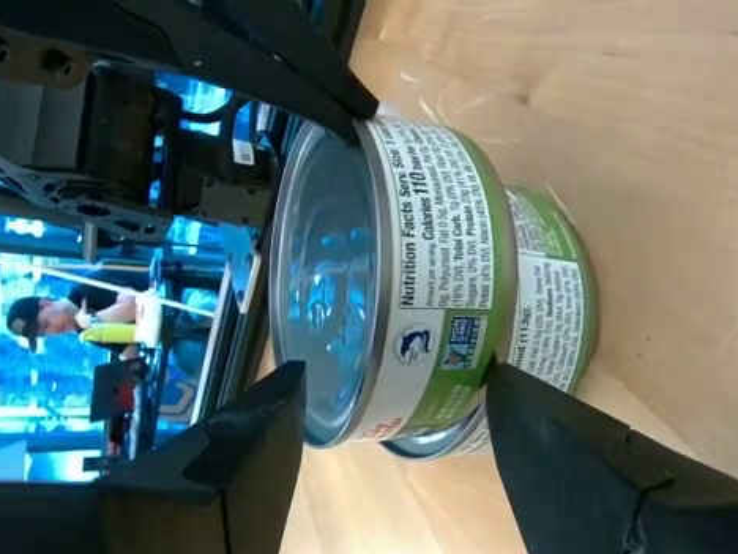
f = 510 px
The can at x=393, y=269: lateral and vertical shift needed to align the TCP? left: 0.2 cm / up: 2.4 cm
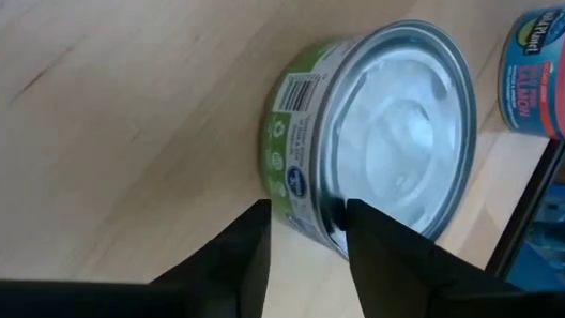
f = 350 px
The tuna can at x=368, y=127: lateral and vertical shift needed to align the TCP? right: 2.2 cm / up: 2.6 cm
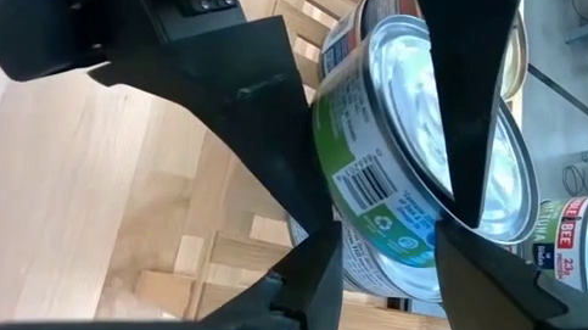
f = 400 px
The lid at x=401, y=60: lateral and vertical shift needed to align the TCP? right: 0.7 cm / up: 4.6 cm
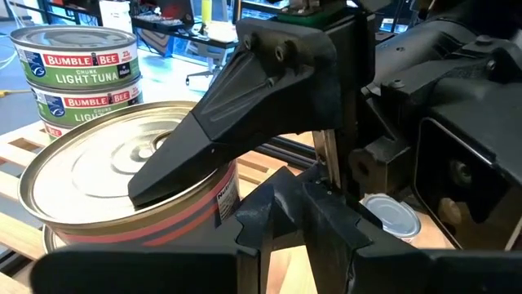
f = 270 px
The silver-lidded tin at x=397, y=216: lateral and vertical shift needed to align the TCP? right: 18.4 cm / down: 16.7 cm
